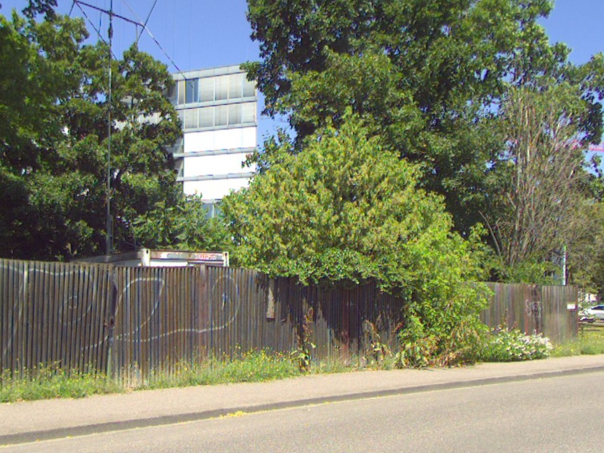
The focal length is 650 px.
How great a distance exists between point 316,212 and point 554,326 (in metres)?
9.29

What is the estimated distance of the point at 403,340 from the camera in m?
14.9

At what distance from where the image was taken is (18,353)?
917cm

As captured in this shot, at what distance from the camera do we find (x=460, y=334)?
641 inches

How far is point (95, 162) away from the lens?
3015cm

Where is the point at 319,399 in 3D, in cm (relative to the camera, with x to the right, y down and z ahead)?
(27, 256, 998)

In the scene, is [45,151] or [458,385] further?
[45,151]

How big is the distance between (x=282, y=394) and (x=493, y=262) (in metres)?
13.2

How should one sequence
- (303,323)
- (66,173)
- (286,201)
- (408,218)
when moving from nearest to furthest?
(303,323), (408,218), (286,201), (66,173)

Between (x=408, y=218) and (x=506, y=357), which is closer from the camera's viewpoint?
(x=506, y=357)

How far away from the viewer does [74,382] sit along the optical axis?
9249 millimetres

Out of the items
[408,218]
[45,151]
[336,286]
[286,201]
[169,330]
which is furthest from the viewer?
[45,151]

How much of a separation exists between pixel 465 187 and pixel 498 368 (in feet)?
36.6

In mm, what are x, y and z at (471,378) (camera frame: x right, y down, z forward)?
(3301, 2926, 13379)

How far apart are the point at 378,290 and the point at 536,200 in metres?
13.8

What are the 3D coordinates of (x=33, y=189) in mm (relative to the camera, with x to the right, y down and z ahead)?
(-11504, -1571, 26672)

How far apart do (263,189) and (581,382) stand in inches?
372

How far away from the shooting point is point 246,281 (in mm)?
12581

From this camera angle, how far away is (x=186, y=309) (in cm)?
1148

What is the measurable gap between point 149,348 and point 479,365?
25.1 ft

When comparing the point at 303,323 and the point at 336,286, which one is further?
the point at 336,286

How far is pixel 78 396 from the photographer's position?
877 cm

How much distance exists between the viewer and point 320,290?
14191 mm
